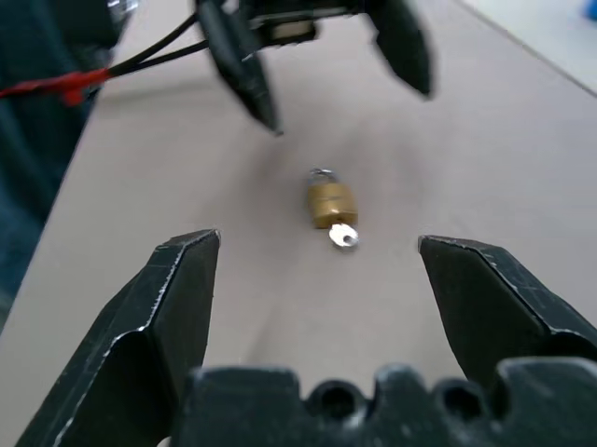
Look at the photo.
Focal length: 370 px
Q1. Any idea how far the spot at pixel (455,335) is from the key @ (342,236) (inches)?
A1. 4 inches

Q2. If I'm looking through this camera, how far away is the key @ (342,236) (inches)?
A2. 7 inches

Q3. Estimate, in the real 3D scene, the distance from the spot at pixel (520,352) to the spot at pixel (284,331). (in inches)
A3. 4 inches

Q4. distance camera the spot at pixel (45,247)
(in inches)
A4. 7 inches

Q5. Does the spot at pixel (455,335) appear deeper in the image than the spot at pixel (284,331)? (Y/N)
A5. N

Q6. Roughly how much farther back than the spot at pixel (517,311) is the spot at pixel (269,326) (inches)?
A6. 3 inches

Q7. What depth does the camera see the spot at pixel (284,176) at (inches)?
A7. 8 inches

